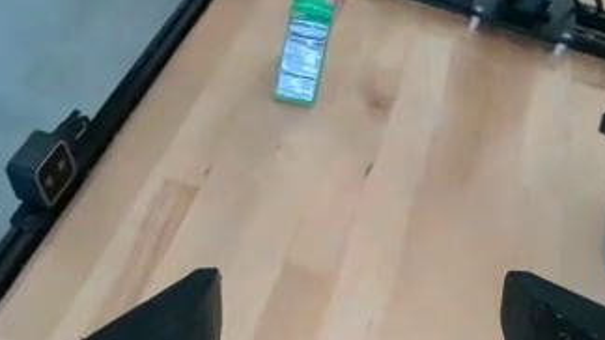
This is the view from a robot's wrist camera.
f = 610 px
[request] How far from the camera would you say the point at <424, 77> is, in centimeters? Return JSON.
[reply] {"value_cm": 67.7}
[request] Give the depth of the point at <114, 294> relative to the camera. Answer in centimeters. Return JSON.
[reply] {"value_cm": 47.5}
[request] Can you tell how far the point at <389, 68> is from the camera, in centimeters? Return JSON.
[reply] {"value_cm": 67.9}
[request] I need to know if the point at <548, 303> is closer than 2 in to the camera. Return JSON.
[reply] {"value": false}
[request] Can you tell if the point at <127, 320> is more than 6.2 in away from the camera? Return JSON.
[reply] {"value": false}
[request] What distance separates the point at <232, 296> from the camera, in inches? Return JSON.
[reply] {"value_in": 19.1}
